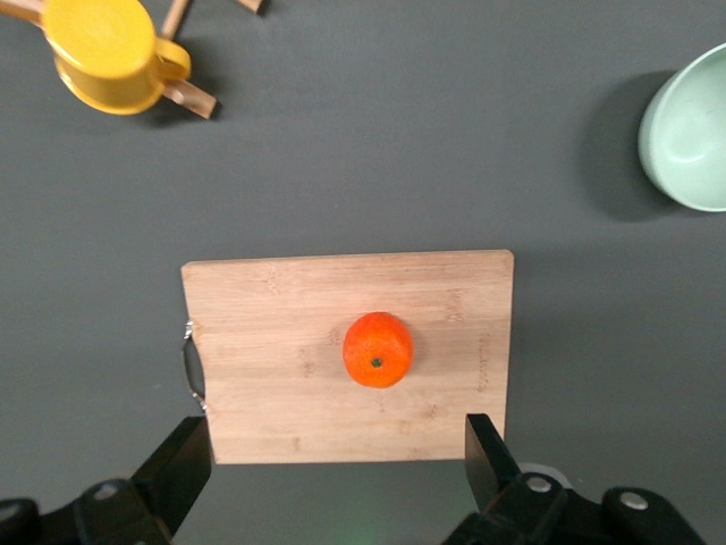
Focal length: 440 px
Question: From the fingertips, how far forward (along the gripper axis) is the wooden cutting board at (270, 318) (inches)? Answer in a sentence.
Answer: In the gripper's forward direction, the gap from the tips to the wooden cutting board measures 11.5 inches.

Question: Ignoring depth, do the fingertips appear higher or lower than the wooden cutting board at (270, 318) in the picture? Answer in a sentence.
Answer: In the picture, the fingertips appear lower than the wooden cutting board at (270, 318).

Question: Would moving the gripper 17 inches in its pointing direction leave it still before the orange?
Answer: no

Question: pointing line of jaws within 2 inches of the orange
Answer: yes

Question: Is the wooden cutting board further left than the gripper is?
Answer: yes

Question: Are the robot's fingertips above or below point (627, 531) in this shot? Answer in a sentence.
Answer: The robot's fingertips appear above point (627, 531) in the shot.

